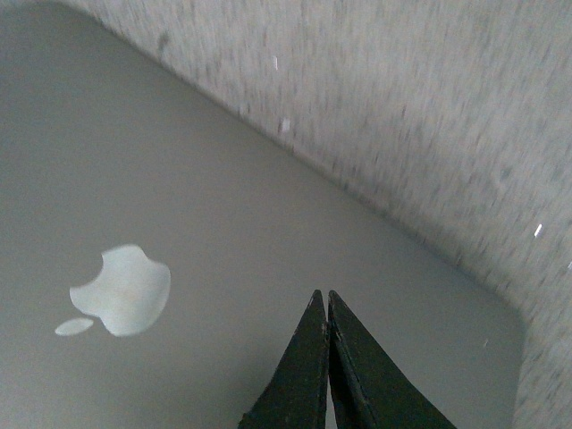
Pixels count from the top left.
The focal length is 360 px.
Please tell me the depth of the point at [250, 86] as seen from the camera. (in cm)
about 19.0 centimeters
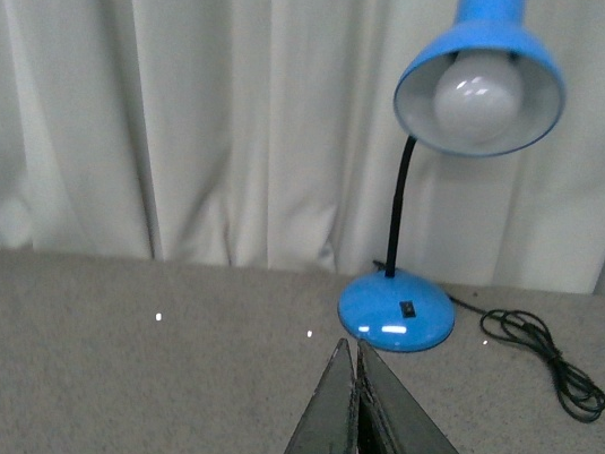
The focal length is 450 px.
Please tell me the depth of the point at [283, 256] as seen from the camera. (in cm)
about 63.4 centimeters
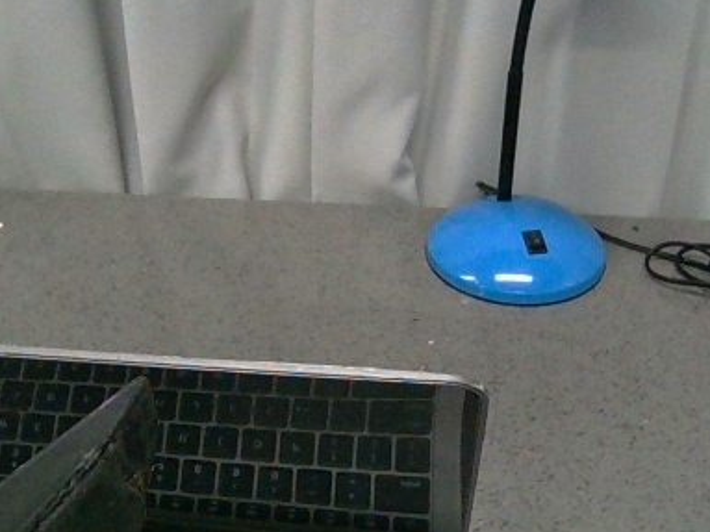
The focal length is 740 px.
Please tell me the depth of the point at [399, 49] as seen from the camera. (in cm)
about 58.7 centimeters
